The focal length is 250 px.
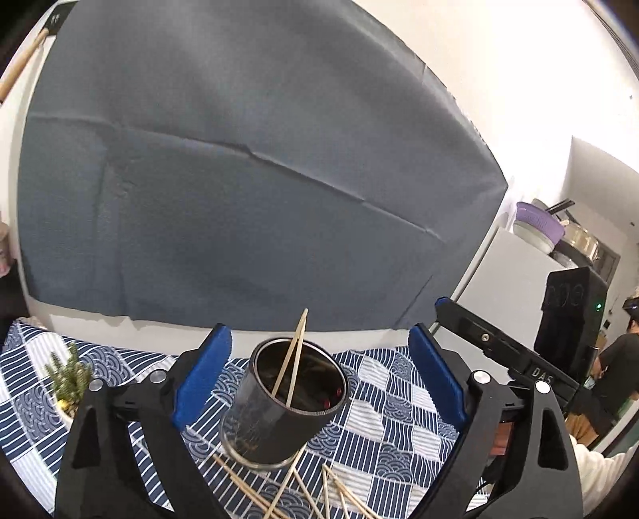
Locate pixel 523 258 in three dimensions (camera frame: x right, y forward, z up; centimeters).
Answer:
(72.7, 64.7, 0.5)

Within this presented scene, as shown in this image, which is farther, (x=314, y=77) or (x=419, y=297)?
(x=419, y=297)

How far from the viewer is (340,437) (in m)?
0.33

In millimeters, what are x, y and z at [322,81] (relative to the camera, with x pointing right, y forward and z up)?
(6, 276, 248)

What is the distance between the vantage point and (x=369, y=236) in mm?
463

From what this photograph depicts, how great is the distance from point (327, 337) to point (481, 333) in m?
0.46

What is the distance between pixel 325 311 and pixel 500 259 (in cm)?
69.6

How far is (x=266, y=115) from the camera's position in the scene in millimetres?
274

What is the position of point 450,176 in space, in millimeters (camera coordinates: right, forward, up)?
(306, 487, 195)

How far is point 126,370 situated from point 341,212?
42.7 cm

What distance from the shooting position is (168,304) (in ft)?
1.14

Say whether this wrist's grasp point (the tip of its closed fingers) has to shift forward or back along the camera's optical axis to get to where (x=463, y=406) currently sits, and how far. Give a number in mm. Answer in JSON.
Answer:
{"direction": "back", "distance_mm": 70}

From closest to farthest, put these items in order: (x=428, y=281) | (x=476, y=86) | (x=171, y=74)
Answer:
(x=171, y=74) < (x=476, y=86) < (x=428, y=281)

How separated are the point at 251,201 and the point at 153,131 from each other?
17.1 cm

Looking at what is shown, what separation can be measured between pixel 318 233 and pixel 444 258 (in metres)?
0.44

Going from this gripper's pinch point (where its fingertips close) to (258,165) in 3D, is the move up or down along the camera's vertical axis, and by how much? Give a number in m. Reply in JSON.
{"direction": "up", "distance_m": 0.162}

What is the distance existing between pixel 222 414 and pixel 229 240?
258 mm

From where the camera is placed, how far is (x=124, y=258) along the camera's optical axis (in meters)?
0.28

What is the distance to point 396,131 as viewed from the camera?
36.8cm

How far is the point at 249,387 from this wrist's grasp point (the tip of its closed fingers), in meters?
0.12

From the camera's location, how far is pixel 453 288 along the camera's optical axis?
2.577 feet

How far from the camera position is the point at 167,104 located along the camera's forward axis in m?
0.21

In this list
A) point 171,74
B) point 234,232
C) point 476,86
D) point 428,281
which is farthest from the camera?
point 428,281

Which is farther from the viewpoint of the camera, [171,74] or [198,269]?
[198,269]

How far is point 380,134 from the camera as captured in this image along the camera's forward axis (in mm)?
359

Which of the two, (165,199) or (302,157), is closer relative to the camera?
(165,199)

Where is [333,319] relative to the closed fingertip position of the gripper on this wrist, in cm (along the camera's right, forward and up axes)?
(3.4, 42.8, -10.4)
